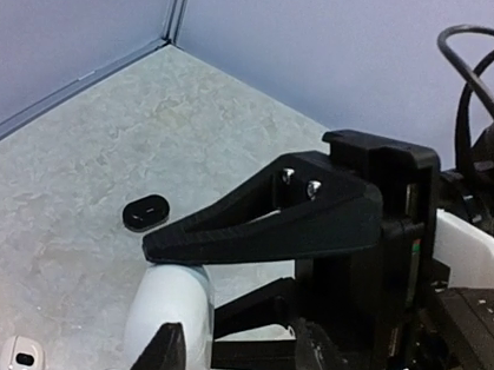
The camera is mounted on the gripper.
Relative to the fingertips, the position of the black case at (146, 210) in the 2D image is higher.
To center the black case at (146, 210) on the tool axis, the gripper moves 12.1 centimetres left and 21.5 centimetres down.
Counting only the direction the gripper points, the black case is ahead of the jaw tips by 35.8 centimetres.
